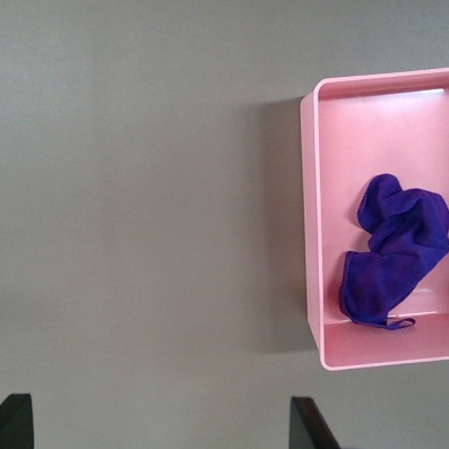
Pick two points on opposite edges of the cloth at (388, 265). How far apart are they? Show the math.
Real size ≈ 18.2 cm
Endpoints: (365, 323), (420, 188)
Size in the image = sqrt((420 - 365)^2 + (323 - 188)^2) = 146 px
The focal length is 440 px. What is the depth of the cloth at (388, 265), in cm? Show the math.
Depth = focal length * real size / size in the image = 440 * 18.2 / 146 = 54.8 cm
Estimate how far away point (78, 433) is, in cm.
65.0
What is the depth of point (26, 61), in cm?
51.5
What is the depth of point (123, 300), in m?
0.59
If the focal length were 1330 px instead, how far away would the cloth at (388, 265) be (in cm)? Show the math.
Depth = focal length * real size / size in the image = 1330 * 18.2 / 146 = 165.8 cm
